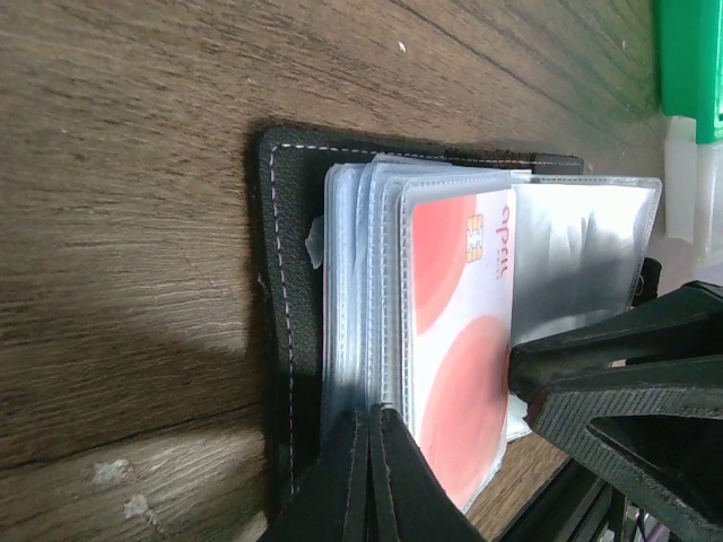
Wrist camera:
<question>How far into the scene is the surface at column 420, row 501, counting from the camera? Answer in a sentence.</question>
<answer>The distance from the camera to the surface at column 420, row 501 is 6cm.</answer>
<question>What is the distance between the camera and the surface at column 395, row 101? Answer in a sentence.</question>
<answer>The distance from the camera to the surface at column 395, row 101 is 10cm.</answer>
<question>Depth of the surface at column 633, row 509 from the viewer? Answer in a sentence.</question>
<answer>Along the camera's viewing axis, the surface at column 633, row 509 is 34cm out.</answer>
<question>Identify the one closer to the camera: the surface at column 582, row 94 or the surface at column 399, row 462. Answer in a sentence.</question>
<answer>Of the surface at column 582, row 94 and the surface at column 399, row 462, the lower depth value goes to the surface at column 399, row 462.</answer>
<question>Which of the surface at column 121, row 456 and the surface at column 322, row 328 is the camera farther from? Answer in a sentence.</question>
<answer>In this photo, of the surface at column 121, row 456 and the surface at column 322, row 328, the more distant one is the surface at column 322, row 328.</answer>
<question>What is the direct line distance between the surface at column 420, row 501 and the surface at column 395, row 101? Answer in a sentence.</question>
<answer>distance from the surface at column 420, row 501 to the surface at column 395, row 101 is roughly 8cm</answer>
